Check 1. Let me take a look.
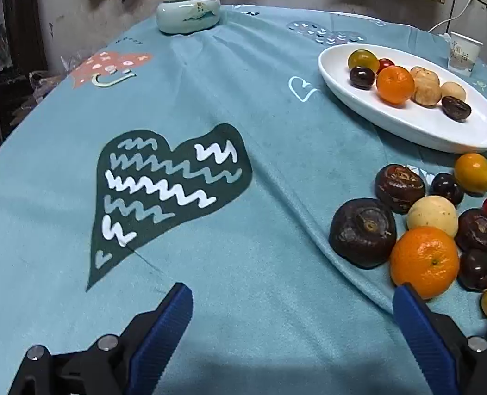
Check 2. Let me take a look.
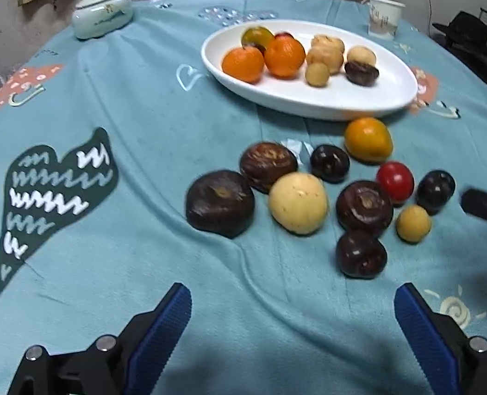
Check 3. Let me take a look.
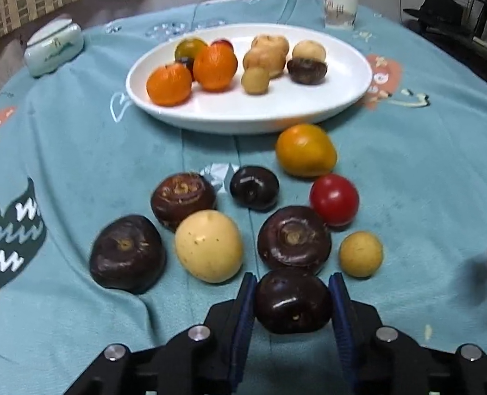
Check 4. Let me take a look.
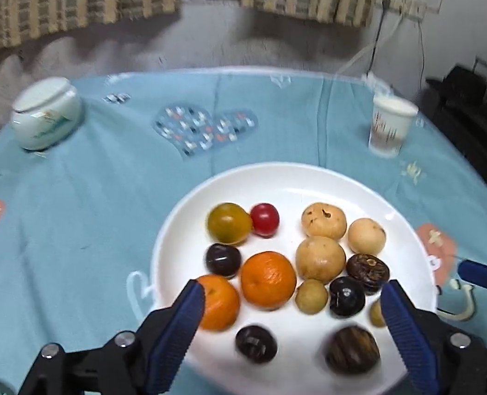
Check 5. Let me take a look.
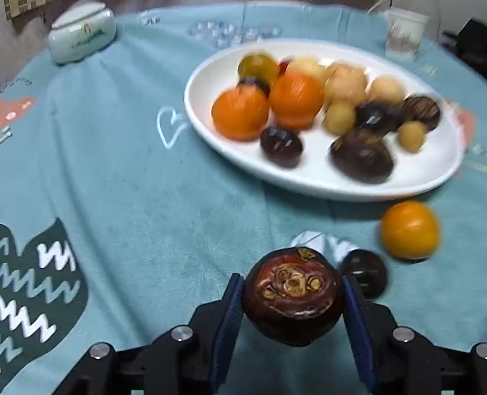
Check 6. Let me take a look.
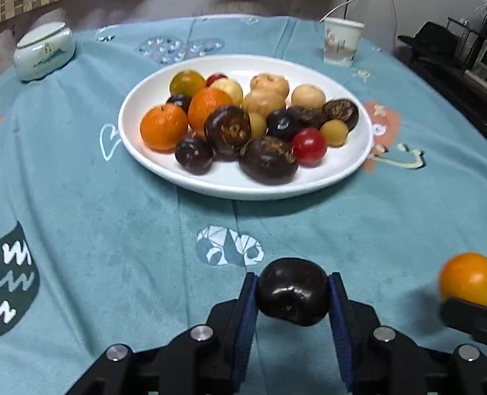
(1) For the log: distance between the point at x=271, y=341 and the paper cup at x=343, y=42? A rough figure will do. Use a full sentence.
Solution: The distance of the point at x=271, y=341 from the paper cup at x=343, y=42 is about 0.45 meters.
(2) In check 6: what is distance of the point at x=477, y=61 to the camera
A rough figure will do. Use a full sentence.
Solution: The camera is separated from the point at x=477, y=61 by 0.99 meters.
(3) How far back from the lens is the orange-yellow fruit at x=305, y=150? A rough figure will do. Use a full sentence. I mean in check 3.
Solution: The orange-yellow fruit at x=305, y=150 appears at a camera distance of 0.18 meters.
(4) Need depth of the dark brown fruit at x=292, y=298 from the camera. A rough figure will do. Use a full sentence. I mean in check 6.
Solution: The z-distance from the camera to the dark brown fruit at x=292, y=298 is 0.10 meters.
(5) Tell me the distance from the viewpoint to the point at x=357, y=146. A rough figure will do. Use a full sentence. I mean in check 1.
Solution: The distance from the camera to the point at x=357, y=146 comes out to 0.24 meters.
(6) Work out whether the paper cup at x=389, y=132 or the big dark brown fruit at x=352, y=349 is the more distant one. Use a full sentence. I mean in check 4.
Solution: Out of the paper cup at x=389, y=132 and the big dark brown fruit at x=352, y=349, the one further from the camera is the paper cup.
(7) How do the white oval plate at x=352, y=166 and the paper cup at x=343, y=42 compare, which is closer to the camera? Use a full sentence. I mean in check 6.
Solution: Of the white oval plate at x=352, y=166 and the paper cup at x=343, y=42, the camera is closer to the white oval plate.
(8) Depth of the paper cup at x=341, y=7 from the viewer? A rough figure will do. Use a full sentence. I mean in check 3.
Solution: The distance from the camera to the paper cup at x=341, y=7 comes out to 0.39 meters.
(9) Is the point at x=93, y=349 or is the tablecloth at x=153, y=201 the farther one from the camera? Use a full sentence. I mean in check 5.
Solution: From the camera's viewpoint, the farther of the point at x=93, y=349 and the tablecloth at x=153, y=201 is the tablecloth at x=153, y=201.
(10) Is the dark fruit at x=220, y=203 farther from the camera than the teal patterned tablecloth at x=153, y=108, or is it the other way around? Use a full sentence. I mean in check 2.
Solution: Between the dark fruit at x=220, y=203 and the teal patterned tablecloth at x=153, y=108, the more distant from the lens is the teal patterned tablecloth.
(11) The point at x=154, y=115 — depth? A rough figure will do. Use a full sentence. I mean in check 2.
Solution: The distance from the camera to the point at x=154, y=115 is 0.26 meters.
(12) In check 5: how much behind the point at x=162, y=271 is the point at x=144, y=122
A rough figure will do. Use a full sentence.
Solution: The depth gap between the point at x=162, y=271 and the farther point at x=144, y=122 is 0.09 meters.
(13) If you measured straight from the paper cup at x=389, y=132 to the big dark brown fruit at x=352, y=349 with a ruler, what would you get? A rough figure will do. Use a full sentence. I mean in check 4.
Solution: The direct distance between the paper cup at x=389, y=132 and the big dark brown fruit at x=352, y=349 works out to 0.32 meters.
